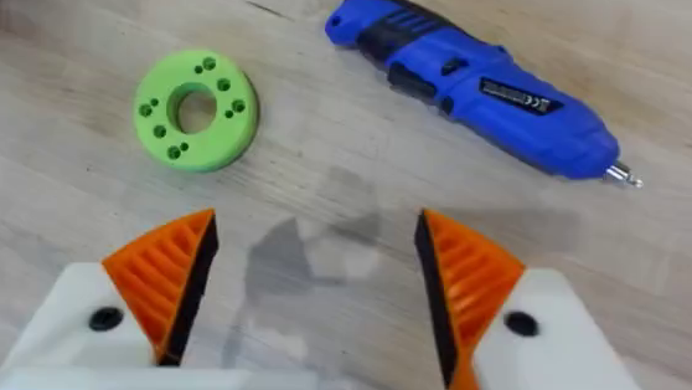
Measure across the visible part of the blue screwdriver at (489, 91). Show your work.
True size ~ 4.9 cm
Endpoints: (469, 128), (510, 56)
Size in the image = sqrt((510 - 469)**2 + (128 - 56)**2) = 83 px
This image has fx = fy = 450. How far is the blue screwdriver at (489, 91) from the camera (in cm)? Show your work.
Depth = focal length * true size / size in the image = 450 * 4.9 / 83 = 26.6 cm
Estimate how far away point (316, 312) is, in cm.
33.0
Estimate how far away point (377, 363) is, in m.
0.324
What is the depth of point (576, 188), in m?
0.316
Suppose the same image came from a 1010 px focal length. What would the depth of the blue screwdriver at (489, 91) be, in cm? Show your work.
Depth = focal length * true size / size in the image = 1010 * 4.9 / 83 = 59.6 cm
